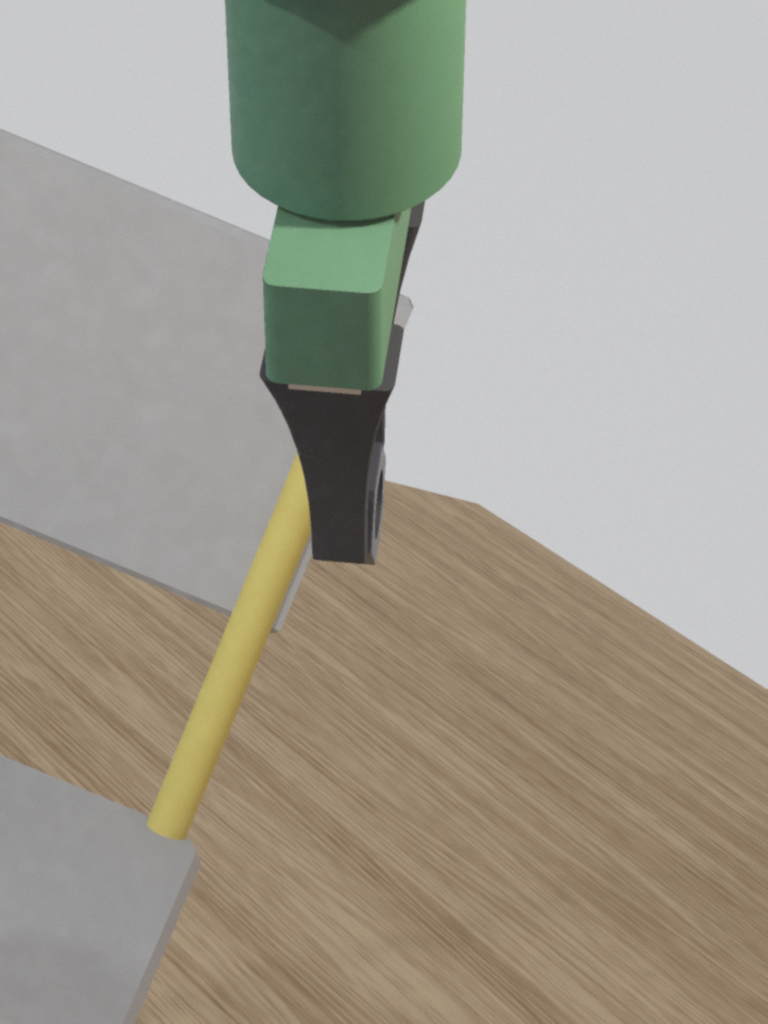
1. The point at (285,942): less than 200 centimetres from camera? Answer yes or no.
No.
2. I'd like the distance from the camera to the point at (342,467). Tell me briefly.
Close to 72 centimetres.
3. Distance of the point at (310,881) relative to the point at (285,942)? Tell me briefly.
24 centimetres
4. Does the gap between the lens and the point at (235,642) exceed 75 centimetres? Answer yes or no.
Yes.
5. Depth reading at the point at (110,945)? Tell me briefly.
Estimated at 158 centimetres.
